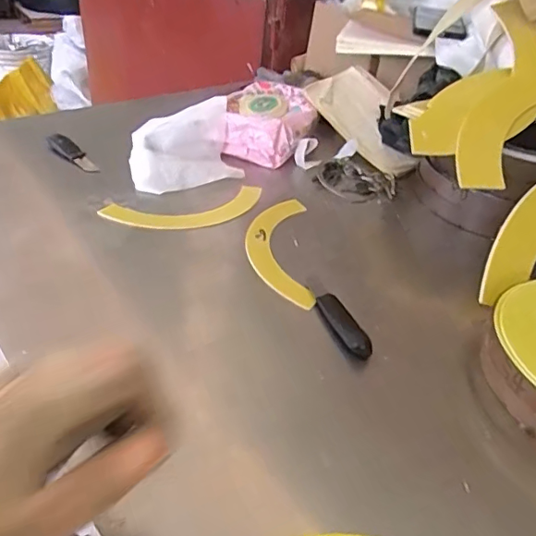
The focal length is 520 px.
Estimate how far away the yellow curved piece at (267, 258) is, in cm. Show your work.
Opposite edges: (291, 199), (303, 309)
Real size across the line of sight ≈ 12.0 cm
Size in pixels = √((303 − 291)² + (309 − 199)²) = 111 px
Depth = focal length × real size / size in pixels = 520 × 12.0 / 111 = 56.2 cm
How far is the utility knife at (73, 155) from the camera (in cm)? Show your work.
Opposite edges: (49, 136), (97, 172)
Real size across the line of sight ≈ 7.9 cm
Size in pixels = √((97 − 49)² + (172 − 136)²) = 60 px
Depth = focal length × real size / size in pixels = 520 × 7.9 / 60 = 68.5 cm
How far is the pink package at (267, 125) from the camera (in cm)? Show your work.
Opposite edges: (225, 116), (318, 116)
Real size across the line of sight ≈ 13.7 cm
Size in pixels = 318 − 225 = 93 px
Depth = focal length × real size / size in pixels = 520 × 13.7 / 93 = 76.6 cm
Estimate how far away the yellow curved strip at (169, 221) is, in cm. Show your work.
Opposite edges: (99, 216), (261, 194)
Real size across the line of sight ≈ 19.1 cm
Size in pixels = √((261 − 99)² + (216 − 194)²) = 163 px
Depth = focal length × real size / size in pixels = 520 × 19.1 / 163 = 60.9 cm
